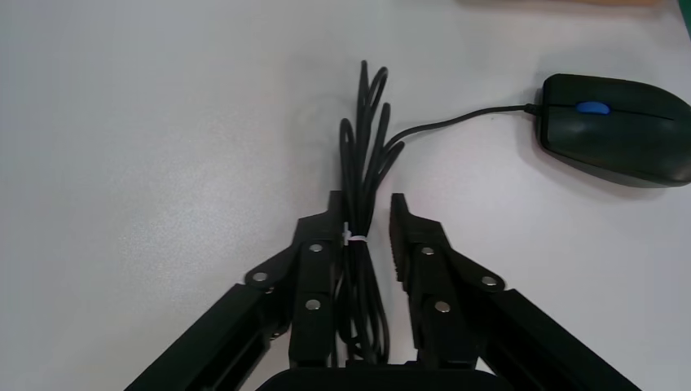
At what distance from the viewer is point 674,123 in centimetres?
20.1

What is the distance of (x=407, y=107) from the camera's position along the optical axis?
0.655 feet

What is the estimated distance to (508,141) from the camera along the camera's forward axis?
0.20 metres

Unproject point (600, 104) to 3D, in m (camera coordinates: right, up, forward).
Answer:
(0.143, 0.054, 0.200)

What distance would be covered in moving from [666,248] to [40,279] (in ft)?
1.07

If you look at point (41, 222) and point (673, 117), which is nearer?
point (41, 222)

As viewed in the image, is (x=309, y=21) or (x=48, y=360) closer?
(x=48, y=360)

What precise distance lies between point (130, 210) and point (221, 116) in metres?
0.06

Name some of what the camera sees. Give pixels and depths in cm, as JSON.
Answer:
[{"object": "mouse", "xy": [618, 131], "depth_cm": 19.8}]

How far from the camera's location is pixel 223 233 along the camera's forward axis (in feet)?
0.56

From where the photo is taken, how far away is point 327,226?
12.3 centimetres

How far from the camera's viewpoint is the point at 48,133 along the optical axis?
17.0 cm

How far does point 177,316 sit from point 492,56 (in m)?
0.22

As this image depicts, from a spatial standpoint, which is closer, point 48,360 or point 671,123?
point 48,360

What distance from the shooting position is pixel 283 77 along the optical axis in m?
0.19

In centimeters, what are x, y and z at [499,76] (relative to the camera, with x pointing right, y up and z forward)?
(9.1, 7.4, 21.3)

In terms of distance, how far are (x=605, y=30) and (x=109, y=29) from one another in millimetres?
301

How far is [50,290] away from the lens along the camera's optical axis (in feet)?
0.52
